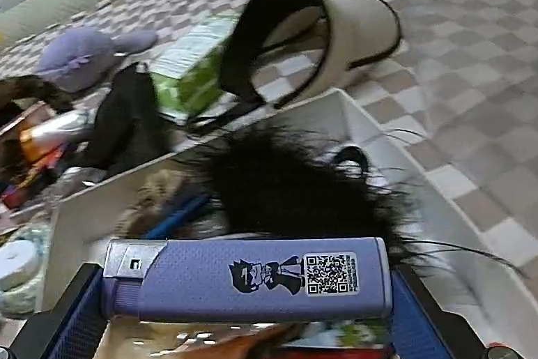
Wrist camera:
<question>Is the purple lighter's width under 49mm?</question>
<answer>Yep</answer>
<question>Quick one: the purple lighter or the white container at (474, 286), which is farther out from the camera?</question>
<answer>white container</answer>
